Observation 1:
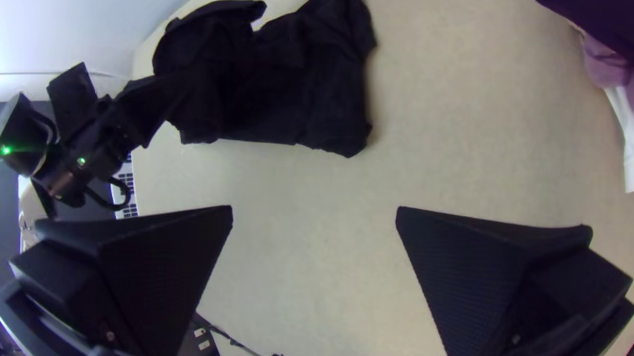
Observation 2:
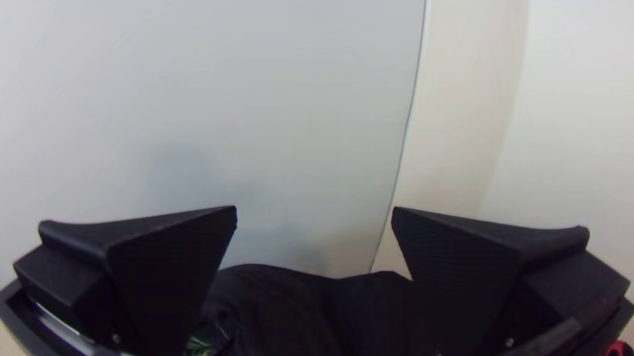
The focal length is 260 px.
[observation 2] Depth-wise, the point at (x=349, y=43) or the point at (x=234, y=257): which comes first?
the point at (x=349, y=43)
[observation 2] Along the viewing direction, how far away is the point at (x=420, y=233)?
8.5 cm
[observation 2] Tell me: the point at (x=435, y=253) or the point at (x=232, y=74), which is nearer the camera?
the point at (x=435, y=253)
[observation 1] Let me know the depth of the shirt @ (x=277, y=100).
29.5 cm
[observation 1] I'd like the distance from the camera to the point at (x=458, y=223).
6.6 cm
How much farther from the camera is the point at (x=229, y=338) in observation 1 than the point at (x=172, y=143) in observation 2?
19.9 cm
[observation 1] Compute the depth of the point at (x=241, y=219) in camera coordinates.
40.2 cm
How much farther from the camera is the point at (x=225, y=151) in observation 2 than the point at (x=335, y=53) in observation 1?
10.7 cm
